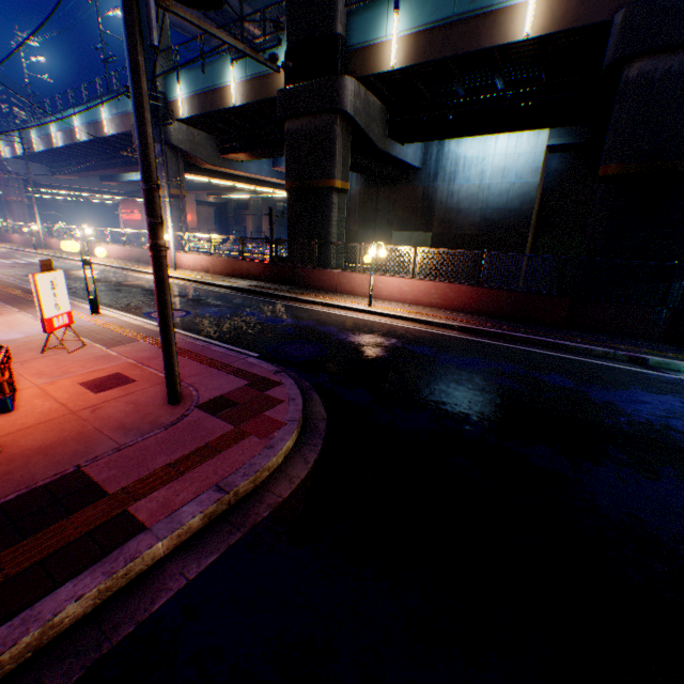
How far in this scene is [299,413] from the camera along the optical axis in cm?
530

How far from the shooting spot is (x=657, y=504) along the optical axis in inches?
158

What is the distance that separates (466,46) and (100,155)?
37.7m

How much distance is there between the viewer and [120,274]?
20.6 m

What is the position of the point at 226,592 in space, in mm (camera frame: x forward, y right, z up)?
(2848, -966, -2087)

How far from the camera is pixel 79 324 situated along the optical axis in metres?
9.40

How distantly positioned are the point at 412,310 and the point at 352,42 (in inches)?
488

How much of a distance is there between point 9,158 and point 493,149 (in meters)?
51.2

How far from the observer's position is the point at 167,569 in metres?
3.00

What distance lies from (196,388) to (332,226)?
43.4ft

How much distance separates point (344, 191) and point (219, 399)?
48.2 feet

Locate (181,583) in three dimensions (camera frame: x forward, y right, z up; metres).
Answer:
(2.90, -1.36, -2.04)

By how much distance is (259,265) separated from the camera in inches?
714

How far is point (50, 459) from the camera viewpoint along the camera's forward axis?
404 cm

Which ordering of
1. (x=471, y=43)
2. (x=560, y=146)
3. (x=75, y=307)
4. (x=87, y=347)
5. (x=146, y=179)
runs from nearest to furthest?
(x=146, y=179), (x=87, y=347), (x=75, y=307), (x=471, y=43), (x=560, y=146)

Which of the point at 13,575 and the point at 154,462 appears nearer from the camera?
the point at 13,575

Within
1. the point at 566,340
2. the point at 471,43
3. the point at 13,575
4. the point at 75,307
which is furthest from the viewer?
the point at 471,43

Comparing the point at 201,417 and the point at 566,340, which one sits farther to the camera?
the point at 566,340

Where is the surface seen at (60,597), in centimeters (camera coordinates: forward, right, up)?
(255, -210, -191)

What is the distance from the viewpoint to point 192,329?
1010cm

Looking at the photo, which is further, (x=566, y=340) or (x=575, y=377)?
(x=566, y=340)

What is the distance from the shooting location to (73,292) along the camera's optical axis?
1473 cm

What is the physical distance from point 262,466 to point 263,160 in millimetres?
30772
